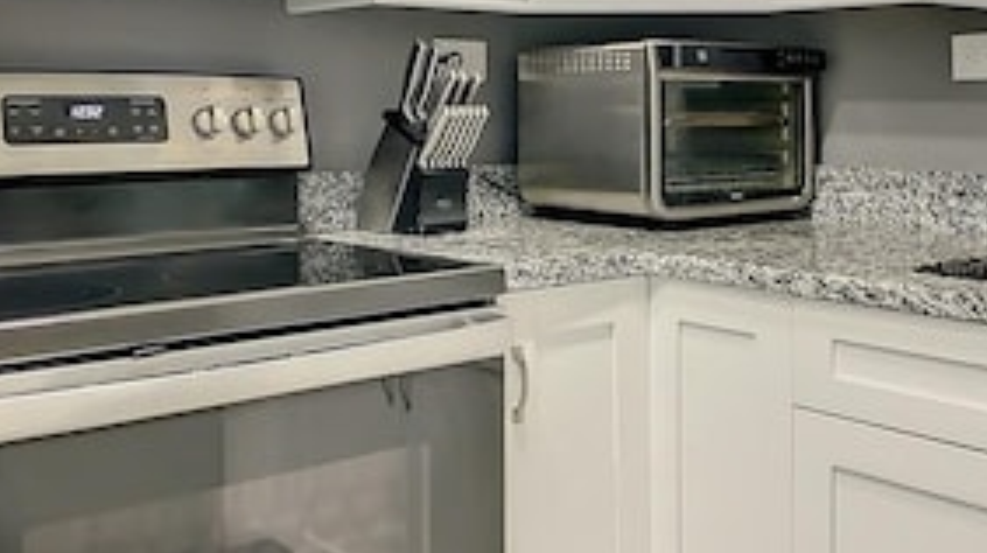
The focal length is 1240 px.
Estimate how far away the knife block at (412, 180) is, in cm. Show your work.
Edge pixels: (398, 109), (398, 235)
True size ≈ 21.7 cm
Size in the image = 235 - 109 = 126 px
Depth = focal length × true size / size in the image = 1240 × 21.7 / 126 = 213.6 cm
